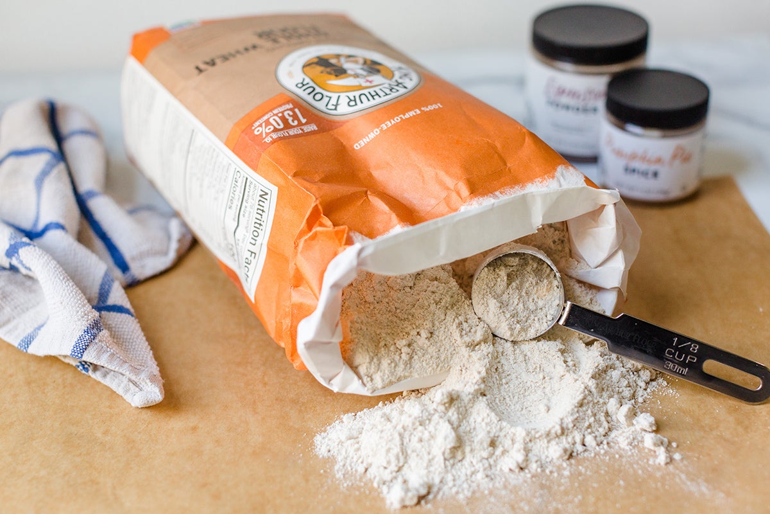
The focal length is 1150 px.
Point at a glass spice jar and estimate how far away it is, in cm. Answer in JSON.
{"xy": [654, 133], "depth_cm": 60.6}
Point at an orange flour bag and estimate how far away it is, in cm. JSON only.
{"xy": [341, 173], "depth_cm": 51.6}
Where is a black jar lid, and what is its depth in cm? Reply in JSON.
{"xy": [657, 99], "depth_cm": 60.5}
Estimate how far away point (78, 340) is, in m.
0.537
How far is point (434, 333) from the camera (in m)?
0.513
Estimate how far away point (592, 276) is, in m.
0.527
